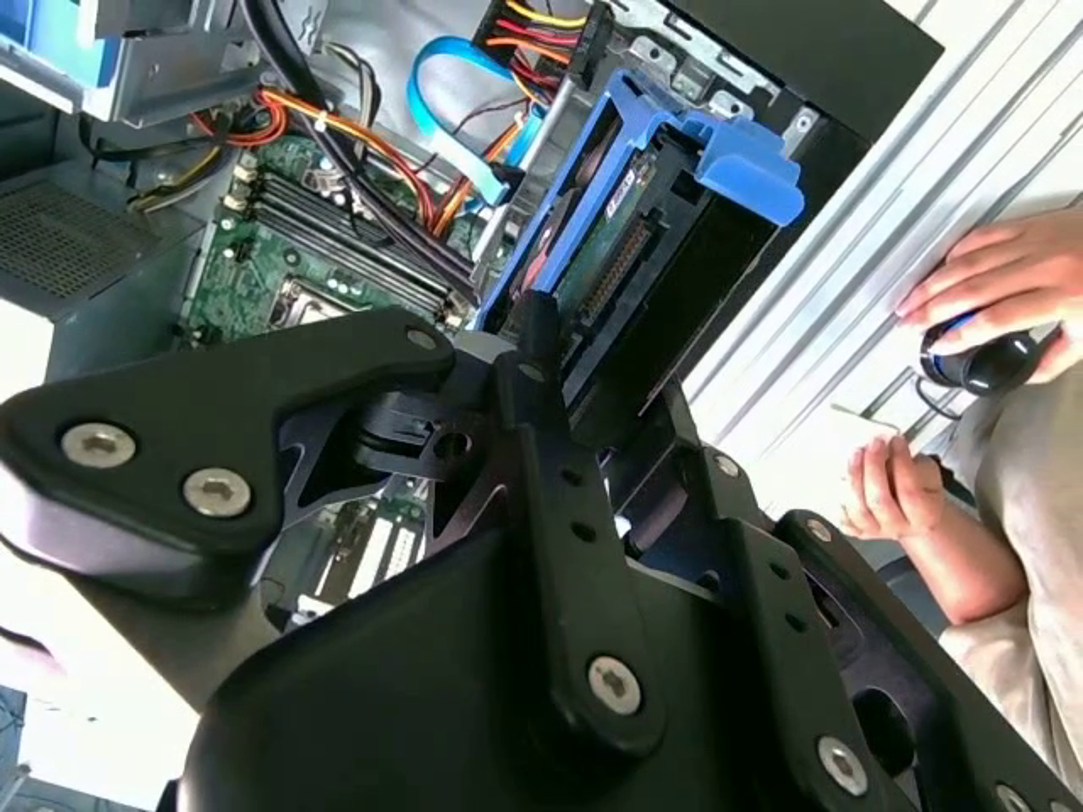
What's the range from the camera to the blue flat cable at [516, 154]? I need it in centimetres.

33

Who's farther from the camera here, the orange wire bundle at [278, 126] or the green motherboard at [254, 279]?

green motherboard

